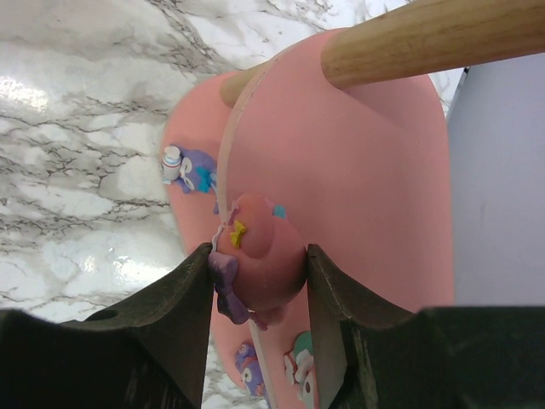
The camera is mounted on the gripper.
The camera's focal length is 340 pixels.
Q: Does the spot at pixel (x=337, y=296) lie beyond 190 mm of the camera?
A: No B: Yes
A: A: No
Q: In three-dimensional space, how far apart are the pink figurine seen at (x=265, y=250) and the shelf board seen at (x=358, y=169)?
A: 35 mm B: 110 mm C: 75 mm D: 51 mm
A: B: 110 mm
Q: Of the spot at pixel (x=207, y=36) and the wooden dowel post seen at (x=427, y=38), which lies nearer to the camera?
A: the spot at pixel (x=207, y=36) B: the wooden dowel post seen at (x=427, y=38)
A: B: the wooden dowel post seen at (x=427, y=38)
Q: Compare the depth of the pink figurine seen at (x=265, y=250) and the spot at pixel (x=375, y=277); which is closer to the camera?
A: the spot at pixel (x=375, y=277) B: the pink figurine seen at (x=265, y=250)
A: B: the pink figurine seen at (x=265, y=250)
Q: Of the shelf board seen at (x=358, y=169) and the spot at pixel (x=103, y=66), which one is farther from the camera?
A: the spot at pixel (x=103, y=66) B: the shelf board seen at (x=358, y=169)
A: A: the spot at pixel (x=103, y=66)
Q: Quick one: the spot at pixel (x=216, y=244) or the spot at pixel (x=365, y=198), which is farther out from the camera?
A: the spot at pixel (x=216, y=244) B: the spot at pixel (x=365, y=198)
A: B: the spot at pixel (x=365, y=198)
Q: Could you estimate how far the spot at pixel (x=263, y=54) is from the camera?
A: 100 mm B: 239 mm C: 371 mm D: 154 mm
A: C: 371 mm
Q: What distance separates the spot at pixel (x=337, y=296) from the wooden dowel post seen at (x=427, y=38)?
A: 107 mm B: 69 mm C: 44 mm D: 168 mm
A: A: 107 mm
